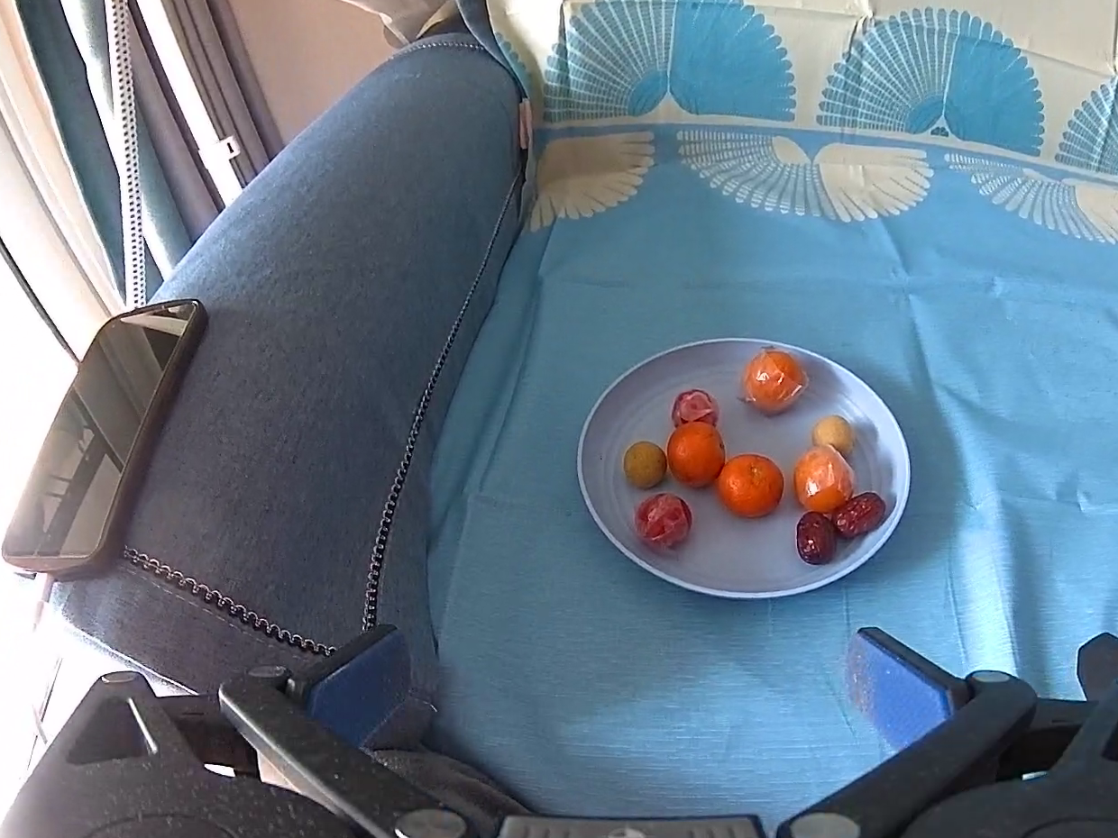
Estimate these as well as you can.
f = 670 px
If the aim is to nudge the large orange near (749,484) so it ends up nearer the black phone near (68,521), should the gripper contact the large orange near (749,484) on its right or left side from the camera's perspective?
right
A robot computes the horizontal offset from the large orange near (749,484) to the black phone near (68,521) in image pixels, with x increasing rightward. Is that offset positive or negative?
negative
Sliding the pale plate near (734,558) straight sideways out of the frame, which way is the longer trip, right or left?
left
The pale plate near (734,558) would vanish from the frame earliest under a pan in which direction, right or left?
left
